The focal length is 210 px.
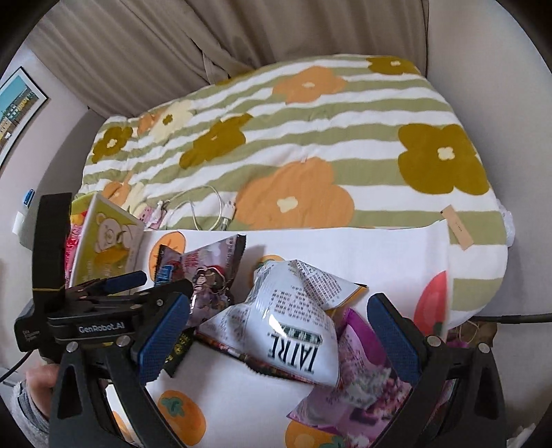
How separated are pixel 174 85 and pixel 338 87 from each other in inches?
41.47

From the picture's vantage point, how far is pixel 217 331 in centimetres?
14.8

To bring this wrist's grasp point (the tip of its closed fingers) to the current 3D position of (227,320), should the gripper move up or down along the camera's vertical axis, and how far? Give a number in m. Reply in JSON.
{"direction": "down", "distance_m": 0.027}

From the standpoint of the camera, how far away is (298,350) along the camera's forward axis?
11.7 centimetres

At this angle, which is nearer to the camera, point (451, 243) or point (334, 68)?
point (451, 243)

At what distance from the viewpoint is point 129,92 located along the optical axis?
94.3cm

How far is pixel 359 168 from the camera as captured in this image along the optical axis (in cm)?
46.0

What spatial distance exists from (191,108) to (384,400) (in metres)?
1.169

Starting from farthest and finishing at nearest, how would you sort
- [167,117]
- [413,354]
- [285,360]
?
[167,117] > [285,360] > [413,354]

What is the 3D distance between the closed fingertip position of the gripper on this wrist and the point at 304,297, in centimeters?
2.2

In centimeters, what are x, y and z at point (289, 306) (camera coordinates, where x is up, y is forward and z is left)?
(-4.7, 13.4, -0.9)

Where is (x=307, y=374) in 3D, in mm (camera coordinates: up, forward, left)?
(-88, 111, -20)

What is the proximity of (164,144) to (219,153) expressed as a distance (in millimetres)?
416

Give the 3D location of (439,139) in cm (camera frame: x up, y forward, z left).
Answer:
(25.7, 39.7, -43.8)

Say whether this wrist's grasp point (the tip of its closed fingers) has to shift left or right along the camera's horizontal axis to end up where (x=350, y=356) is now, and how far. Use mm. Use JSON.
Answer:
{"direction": "right", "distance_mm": 55}

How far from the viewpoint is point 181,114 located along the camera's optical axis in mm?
851

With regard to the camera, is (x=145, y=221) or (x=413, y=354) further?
(x=145, y=221)

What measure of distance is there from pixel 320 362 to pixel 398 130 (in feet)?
1.937

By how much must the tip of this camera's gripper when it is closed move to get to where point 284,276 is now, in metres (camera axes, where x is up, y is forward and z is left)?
(0.006, 0.024, -0.005)

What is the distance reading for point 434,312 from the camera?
0.483 ft

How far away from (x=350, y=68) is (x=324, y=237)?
2.715ft

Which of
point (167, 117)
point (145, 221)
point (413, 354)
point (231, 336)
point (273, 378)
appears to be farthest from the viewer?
point (167, 117)

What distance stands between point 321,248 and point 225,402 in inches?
8.70

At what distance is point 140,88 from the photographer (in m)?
0.946

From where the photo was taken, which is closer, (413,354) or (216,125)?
(413,354)

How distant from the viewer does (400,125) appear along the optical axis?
18.09 inches

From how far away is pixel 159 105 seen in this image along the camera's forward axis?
3.457 ft
